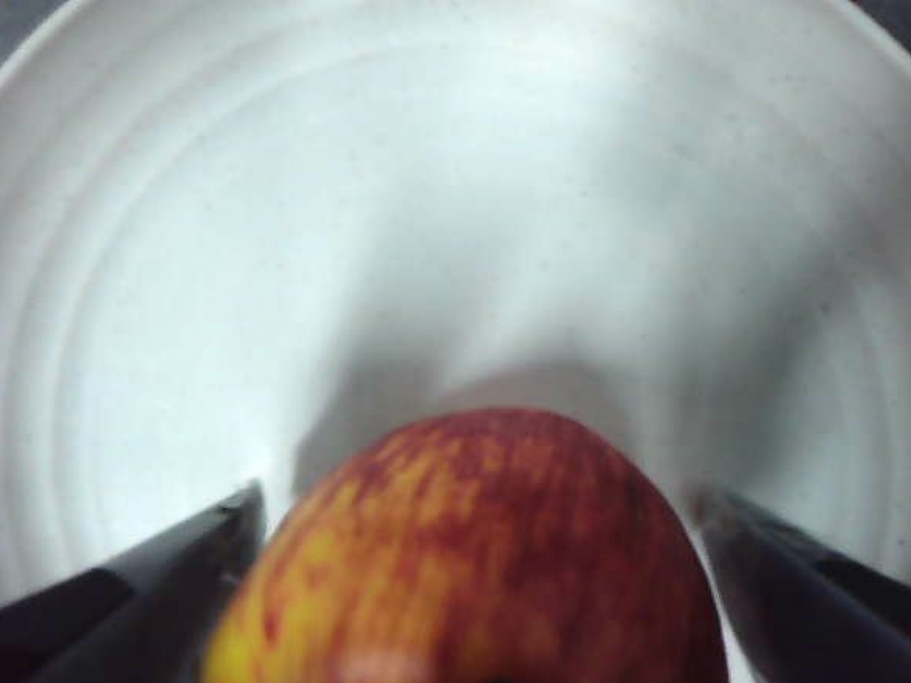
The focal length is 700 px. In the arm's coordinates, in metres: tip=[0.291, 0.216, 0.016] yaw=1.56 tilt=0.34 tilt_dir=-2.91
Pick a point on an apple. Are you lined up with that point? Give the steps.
Apple: pixel (476, 573)
Spot straight below the gripper: (487, 504)
Gap right in the picture: about 0.003 m
Gap up in the picture: about 0.005 m (as if seen from straight overhead; perspective puts the point's pixel below the landing spot)
Picture right, in the arm's axes = (cos(yaw), sin(yaw)) = (cos(1.56), sin(1.56)) = (0.011, 1.000)
Picture up, in the arm's axes = (-sin(yaw), cos(yaw)) = (-1.000, 0.011)
Move = gap right * picture right + gap up * picture up = 0.003 * (0.011, 1.000) + 0.005 * (-1.000, 0.011) = (-0.005, 0.003) m
New position = tip + move = (0.291, 0.216) + (-0.005, 0.003) = (0.286, 0.219) m
Distance to move = sqrt((-0.005)^2 + 0.003^2) = 0.006 m
Lined up (within 0.02 m)? 0.006 < 0.02, so yes
